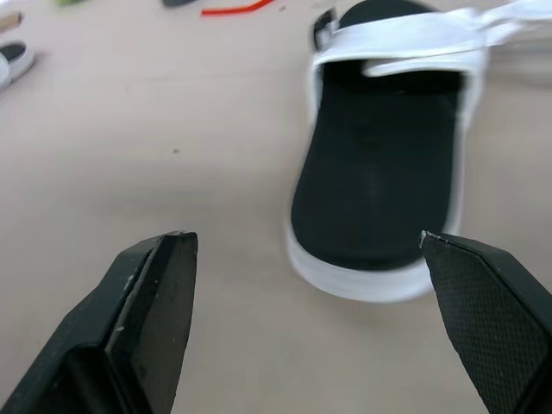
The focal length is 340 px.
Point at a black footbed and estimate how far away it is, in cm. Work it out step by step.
Location: (366, 133)
Edges: (306, 158), (451, 176)
Apparent span = sqrt((451 - 306)**2 + (176 - 158)**2) = 146 px
True span ~ 6.6 cm
Distance from the camera = focal length * true span / apparent span = 340 * 6.6 / 146 = 15.4 cm
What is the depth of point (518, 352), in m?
0.06
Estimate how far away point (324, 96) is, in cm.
18.4
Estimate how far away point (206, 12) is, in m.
0.39
